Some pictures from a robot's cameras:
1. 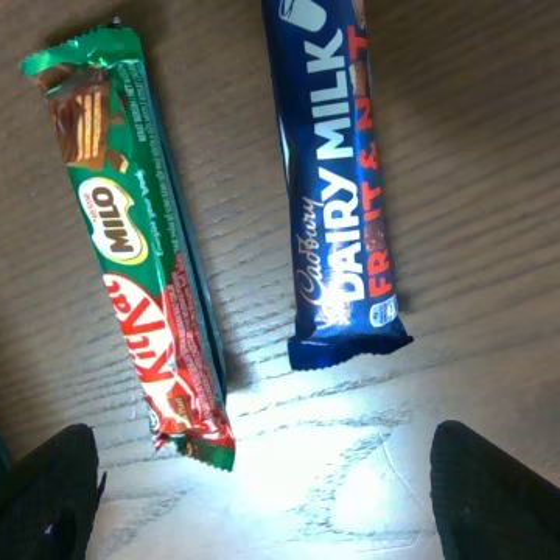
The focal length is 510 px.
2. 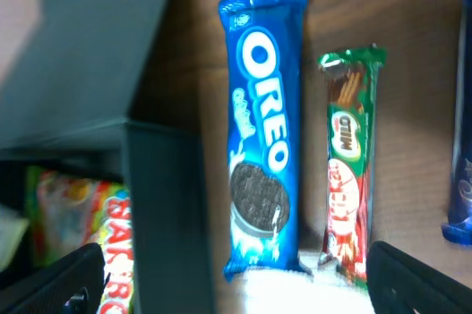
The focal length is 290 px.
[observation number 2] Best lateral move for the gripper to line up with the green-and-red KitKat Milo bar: right.
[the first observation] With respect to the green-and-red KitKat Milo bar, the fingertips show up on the right side of the frame.
